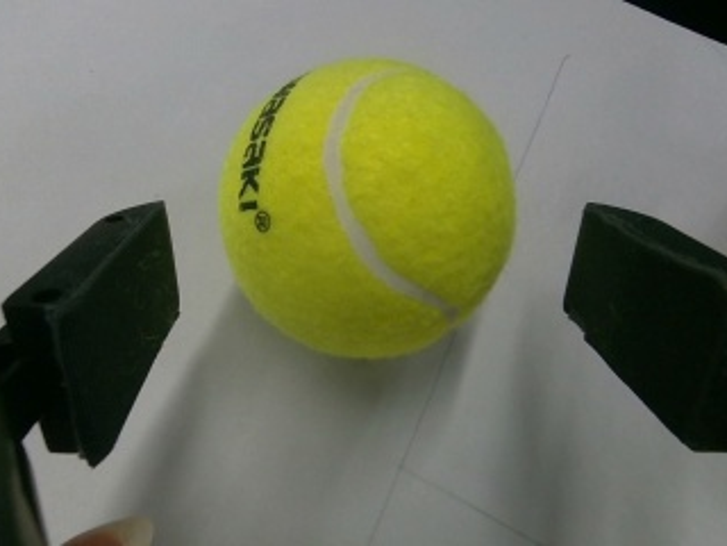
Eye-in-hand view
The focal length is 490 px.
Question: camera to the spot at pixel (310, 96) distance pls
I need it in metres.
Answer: 0.093m.

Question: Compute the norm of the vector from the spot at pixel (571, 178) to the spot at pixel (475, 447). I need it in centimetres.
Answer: 10.9cm.

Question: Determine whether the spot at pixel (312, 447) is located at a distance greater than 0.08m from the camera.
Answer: Yep.

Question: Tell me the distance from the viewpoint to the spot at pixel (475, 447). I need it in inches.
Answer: 5.2in.

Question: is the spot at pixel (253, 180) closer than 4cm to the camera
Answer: Nope.

